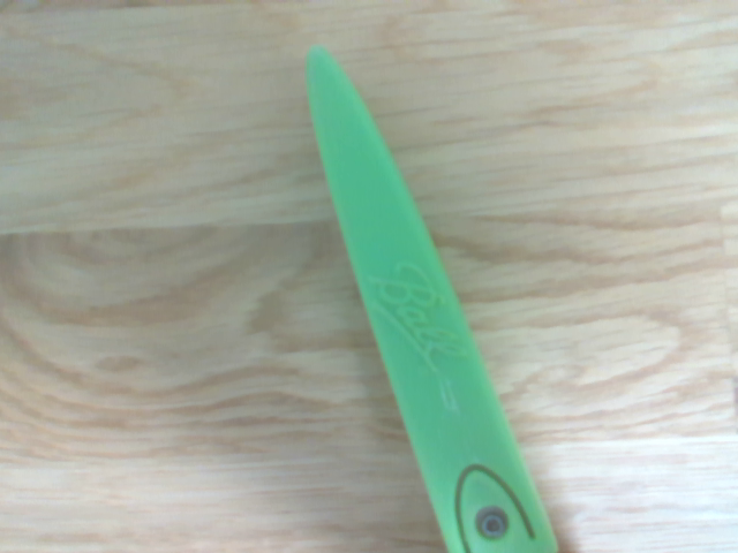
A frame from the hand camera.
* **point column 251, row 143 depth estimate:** 15.9 cm.
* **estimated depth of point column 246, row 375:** 15.6 cm.
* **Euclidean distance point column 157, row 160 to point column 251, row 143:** 2.2 cm.
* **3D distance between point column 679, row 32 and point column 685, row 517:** 10.8 cm.
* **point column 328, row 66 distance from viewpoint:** 14.6 cm.
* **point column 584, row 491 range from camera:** 15.4 cm.
